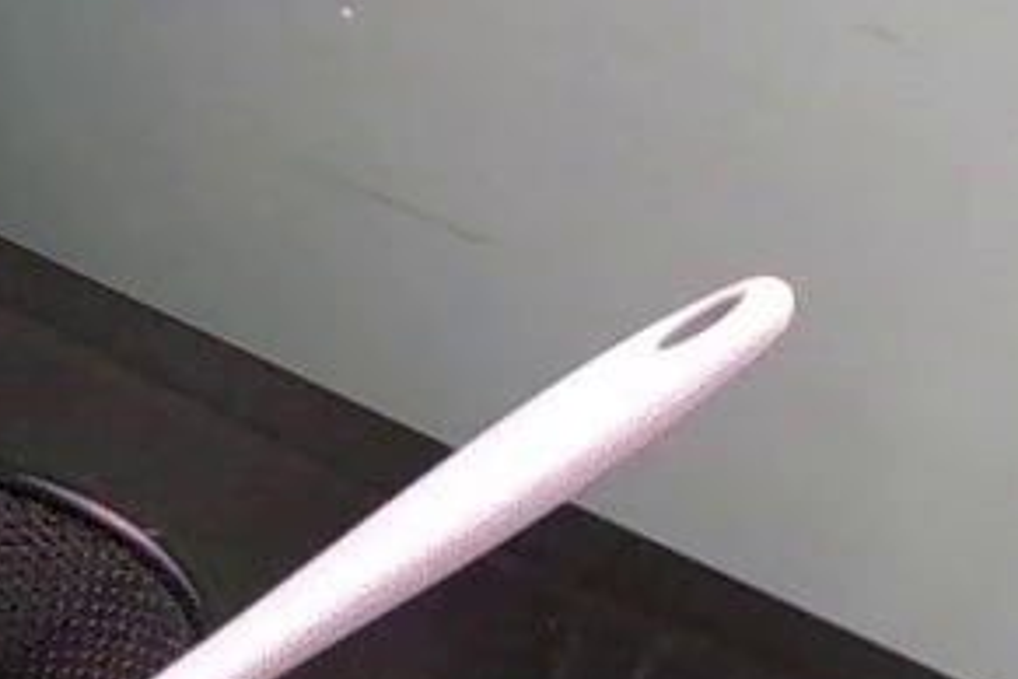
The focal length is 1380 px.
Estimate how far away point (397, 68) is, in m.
0.74
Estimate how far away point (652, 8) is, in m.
0.69
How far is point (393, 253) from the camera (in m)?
0.78
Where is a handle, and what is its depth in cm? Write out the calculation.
Location: (617, 404)
Edges: (343, 537), (390, 607)
Apparent size = √((390 - 343)² + (607 - 537)²) = 84 px
Real size ≈ 1.0 cm
Distance from the camera = focal length · real size / apparent size = 1380 · 1.0 / 84 = 16.4 cm
